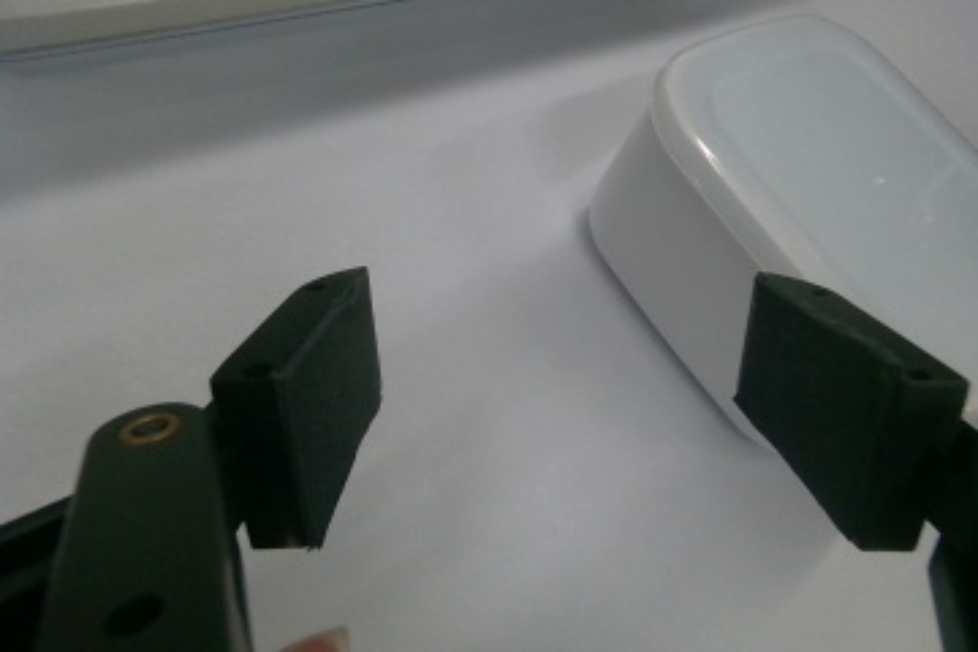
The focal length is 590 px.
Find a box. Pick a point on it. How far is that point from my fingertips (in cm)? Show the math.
Where the fingertips would meet: at (575, 360), depth ≈ 11.2 cm
Box: at (843, 232), depth ≈ 15.6 cm
Forward = object depth - fingertip depth = 15.6 - 11.2 = 4.4 cm
Right of the fingertips ≈ 7.6 cm
Down from the fingertips ≈ -3.1 cm
Distance = sqrt(forward^2 + right^2 + down^2) = sqrt(4.4^2 + 7.6^2 + (-3.1)^2) = 9.3 cm
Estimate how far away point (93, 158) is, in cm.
15.7
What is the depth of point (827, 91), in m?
0.184
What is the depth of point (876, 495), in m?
0.078
